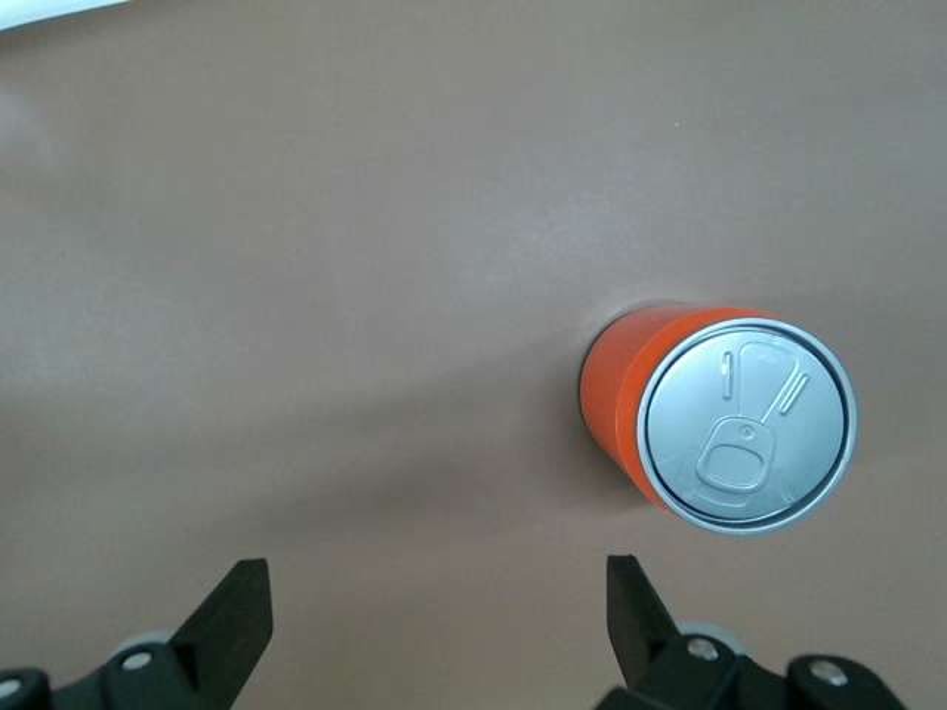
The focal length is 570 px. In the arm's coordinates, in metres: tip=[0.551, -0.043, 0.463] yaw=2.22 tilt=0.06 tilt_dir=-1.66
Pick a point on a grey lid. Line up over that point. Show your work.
Grey lid: pixel (747, 407)
Where the gripper would land: (480, 378)
Gap right in the image ≈ 0.204 m
Gap up in the image ≈ -0.002 m
Image right, in the arm's axes = (cos(yaw), sin(yaw)) = (cos(2.22), sin(2.22)) = (-0.605, 0.797)
Image up, in the arm's axes = (-sin(yaw), cos(yaw)) = (-0.797, -0.605)
Move = gap right × image right + gap up × image up = 0.204 × (-0.605, 0.797) + (-0.002) × (-0.797, -0.605) = (-0.122, 0.164) m
Goal = tip + move = (0.551, -0.043) + (-0.122, 0.164) = (0.429, 0.121) m
Distance to move = √((-0.122)² + 0.164²) = 0.204 m
Lined up before the move (within 0.02 m)? 0.204 ≥ 0.02, so no
